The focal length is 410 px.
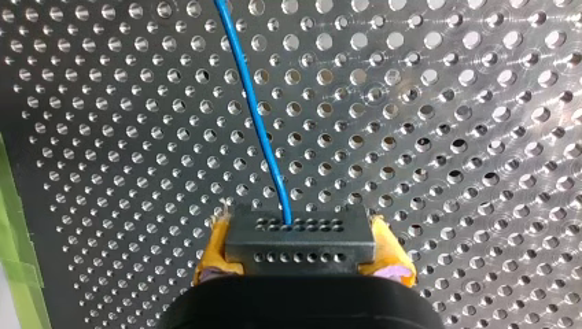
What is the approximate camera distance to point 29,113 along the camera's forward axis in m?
0.314

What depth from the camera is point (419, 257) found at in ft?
0.932

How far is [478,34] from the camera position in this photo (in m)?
0.221

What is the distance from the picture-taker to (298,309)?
0.075 meters

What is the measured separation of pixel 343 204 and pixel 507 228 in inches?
4.03

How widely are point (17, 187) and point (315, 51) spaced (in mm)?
279

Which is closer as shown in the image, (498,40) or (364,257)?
(364,257)

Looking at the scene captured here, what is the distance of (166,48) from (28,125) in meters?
0.140

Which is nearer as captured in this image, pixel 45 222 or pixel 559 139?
pixel 559 139

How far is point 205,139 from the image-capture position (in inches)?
11.27

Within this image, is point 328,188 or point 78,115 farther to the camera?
point 78,115

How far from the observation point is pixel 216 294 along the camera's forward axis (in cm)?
7.9

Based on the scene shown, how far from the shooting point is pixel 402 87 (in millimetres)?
241

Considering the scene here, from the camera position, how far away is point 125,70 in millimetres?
280

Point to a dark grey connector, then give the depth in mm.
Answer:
[299,240], 111 mm

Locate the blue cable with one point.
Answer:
(253, 104)

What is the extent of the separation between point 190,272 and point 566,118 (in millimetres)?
282

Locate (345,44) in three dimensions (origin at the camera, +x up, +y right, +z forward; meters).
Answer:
(0.076, 0.030, 0.239)

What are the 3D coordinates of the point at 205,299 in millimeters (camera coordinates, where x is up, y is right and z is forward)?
(-23, -16, 78)
